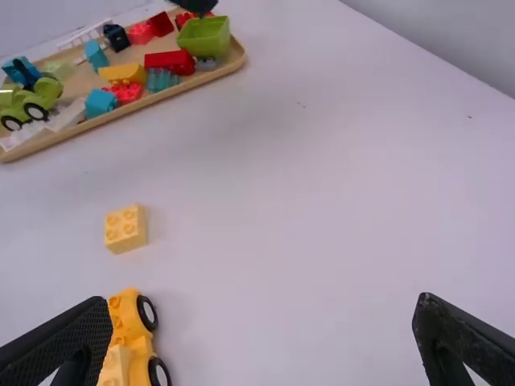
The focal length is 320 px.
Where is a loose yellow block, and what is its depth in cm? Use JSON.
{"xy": [125, 228], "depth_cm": 27.9}
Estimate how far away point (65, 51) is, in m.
0.57
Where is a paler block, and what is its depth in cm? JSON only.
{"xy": [115, 368], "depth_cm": 18.9}
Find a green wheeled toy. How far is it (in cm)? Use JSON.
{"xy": [35, 103], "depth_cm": 41.2}
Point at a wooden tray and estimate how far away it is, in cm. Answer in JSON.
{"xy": [240, 59], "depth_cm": 43.7}
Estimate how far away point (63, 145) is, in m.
0.41
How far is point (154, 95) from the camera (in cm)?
41.7
